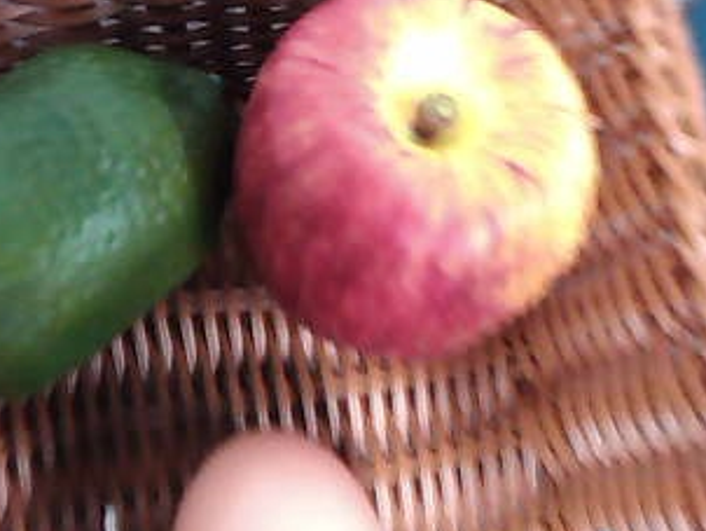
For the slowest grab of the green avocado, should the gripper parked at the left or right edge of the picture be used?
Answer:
right
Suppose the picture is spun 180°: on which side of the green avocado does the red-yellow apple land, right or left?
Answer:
left
